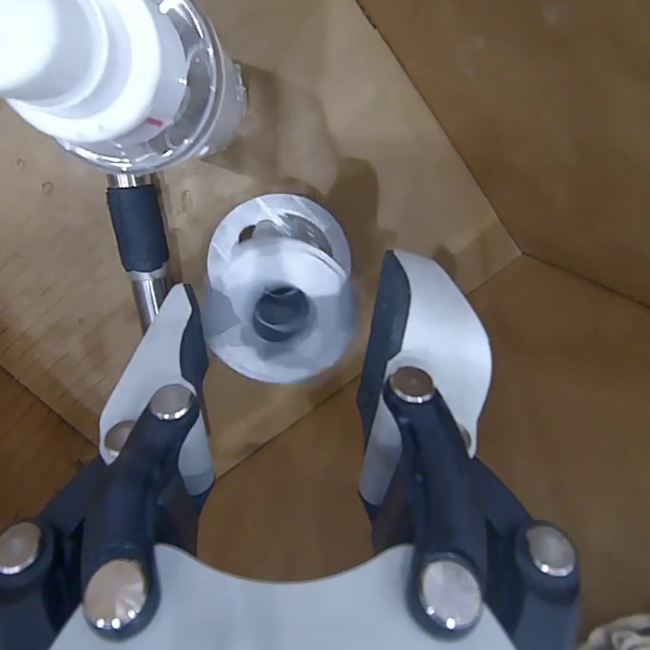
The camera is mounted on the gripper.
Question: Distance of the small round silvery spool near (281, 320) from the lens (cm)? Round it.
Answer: ~14 centimetres

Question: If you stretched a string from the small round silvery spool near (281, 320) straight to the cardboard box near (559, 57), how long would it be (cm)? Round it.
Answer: ~10 centimetres

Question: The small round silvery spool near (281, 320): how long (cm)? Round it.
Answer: ~6 centimetres

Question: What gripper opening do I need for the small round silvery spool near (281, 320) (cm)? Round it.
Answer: ~5 centimetres

